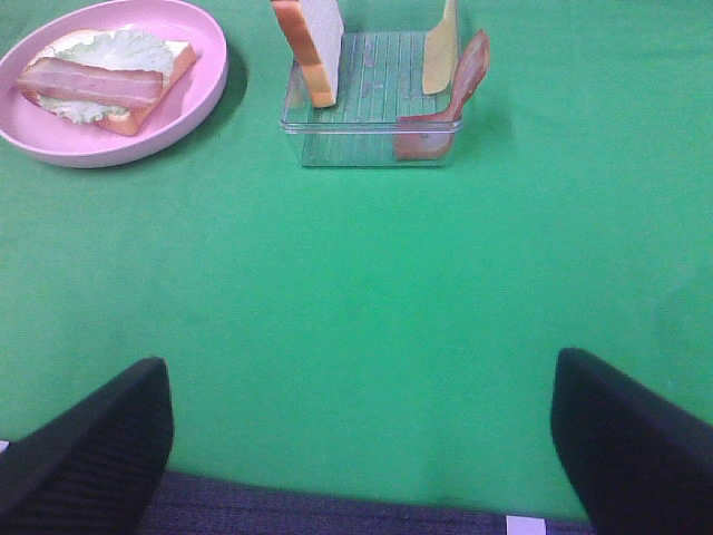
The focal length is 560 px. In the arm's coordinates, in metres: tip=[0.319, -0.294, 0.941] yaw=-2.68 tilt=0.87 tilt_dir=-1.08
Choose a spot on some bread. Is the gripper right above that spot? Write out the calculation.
Bread: pixel (310, 22)
Spot straight below the gripper: (363, 491)
Error right in the image ≈ -0.034 m
Error up in the image ≈ 0.317 m
Image right, in the arm's axes = (cos(yaw), sin(yaw)) = (cos(-2.68), sin(-2.68)) = (-0.895, -0.445)
Image up, in the arm's axes = (-sin(yaw), cos(yaw)) = (0.445, -0.895)
Move = error right × image right + error up × image up = -0.034 × (-0.895, -0.445) + 0.317 × (0.445, -0.895) = (0.171, -0.269) m
Goal = tip + move = (0.319, -0.294) + (0.171, -0.269) = (0.490, -0.563) m
Length of the move = √(0.171² + (-0.269)²) = 0.319 m
Lined up (within 0.02 m)? 0.319 ≥ 0.02, so no
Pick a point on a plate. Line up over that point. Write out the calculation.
Plate: pixel (58, 142)
Spot straight below the gripper: (363, 491)
Error right in the image ≈ -0.248 m
Error up in the image ≈ 0.272 m
Image right, in the arm's axes = (cos(yaw), sin(yaw)) = (cos(-2.68), sin(-2.68)) = (-0.895, -0.445)
Image up, in the arm's axes = (-sin(yaw), cos(yaw)) = (0.445, -0.895)
Move = error right × image right + error up × image up = -0.248 × (-0.895, -0.445) + 0.272 × (0.445, -0.895) = (0.343, -0.133) m
Goal = tip + move = (0.319, -0.294) + (0.343, -0.133) = (0.662, -0.427) m
Length of the move = √(0.343² + (-0.133)²) = 0.368 m
Lined up already (within 0.02 m)? 0.368 ≥ 0.02, so no
